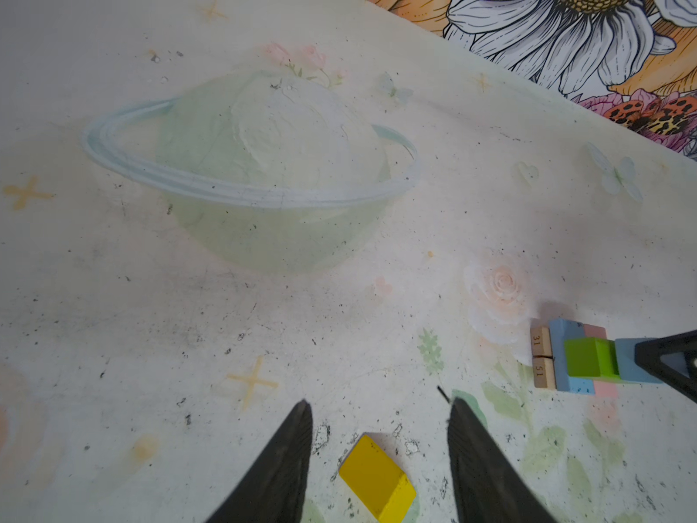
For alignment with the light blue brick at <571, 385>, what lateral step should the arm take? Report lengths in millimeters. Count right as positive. 167
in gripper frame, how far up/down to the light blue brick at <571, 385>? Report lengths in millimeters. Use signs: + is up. -124
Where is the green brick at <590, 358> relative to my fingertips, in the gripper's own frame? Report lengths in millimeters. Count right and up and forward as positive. [173, -93, 115]
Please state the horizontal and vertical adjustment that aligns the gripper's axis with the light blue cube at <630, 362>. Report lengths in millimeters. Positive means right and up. [193, -84]
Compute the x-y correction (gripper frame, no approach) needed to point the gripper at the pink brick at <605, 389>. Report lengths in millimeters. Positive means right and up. [206, -137]
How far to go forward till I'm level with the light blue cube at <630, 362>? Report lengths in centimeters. 10.2
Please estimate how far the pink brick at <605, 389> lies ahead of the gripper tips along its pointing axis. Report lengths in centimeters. 12.3
